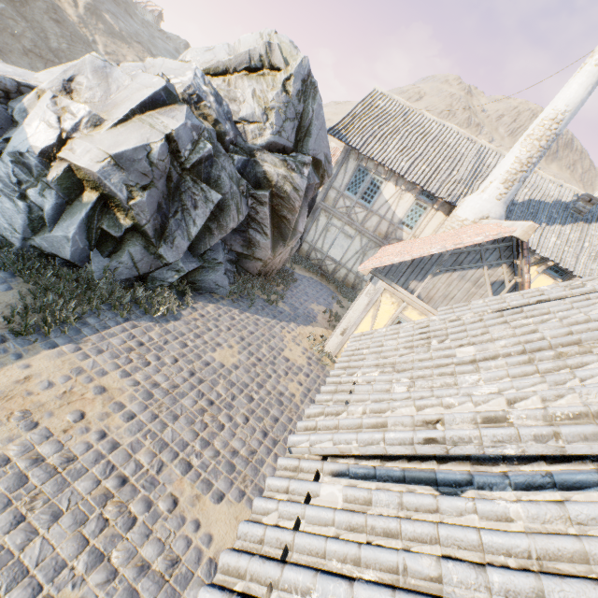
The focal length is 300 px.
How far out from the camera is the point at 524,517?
1.55 m

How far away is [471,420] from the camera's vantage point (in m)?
2.01

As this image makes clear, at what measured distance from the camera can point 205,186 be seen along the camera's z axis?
26.9ft

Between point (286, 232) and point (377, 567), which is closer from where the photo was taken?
point (377, 567)

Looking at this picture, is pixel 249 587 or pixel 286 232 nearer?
pixel 249 587

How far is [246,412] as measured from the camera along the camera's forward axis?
630 cm

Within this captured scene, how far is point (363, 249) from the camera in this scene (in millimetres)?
14594

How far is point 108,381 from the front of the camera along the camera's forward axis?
5.41 meters

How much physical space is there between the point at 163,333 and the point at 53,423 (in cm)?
278

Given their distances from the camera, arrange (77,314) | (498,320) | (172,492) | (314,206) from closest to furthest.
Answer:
(498,320)
(172,492)
(77,314)
(314,206)

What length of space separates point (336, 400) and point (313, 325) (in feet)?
25.3

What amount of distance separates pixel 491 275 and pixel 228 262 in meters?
7.66

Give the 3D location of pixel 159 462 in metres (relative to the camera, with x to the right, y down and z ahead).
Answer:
(-2.21, 2.59, 4.73)

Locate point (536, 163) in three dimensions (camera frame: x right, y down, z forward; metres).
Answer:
(8.51, -4.87, 10.70)

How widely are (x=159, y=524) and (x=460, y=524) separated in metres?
4.19

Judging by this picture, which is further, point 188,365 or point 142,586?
point 188,365

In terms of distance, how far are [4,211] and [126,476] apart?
6.56 m

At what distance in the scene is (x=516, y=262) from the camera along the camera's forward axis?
686cm

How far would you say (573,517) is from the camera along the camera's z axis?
1.46 metres

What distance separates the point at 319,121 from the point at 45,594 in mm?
12327

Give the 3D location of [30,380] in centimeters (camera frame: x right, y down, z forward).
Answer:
(-431, 131, 479)

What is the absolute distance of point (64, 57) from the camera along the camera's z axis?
31.2m

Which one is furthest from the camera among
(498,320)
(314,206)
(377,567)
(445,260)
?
(314,206)
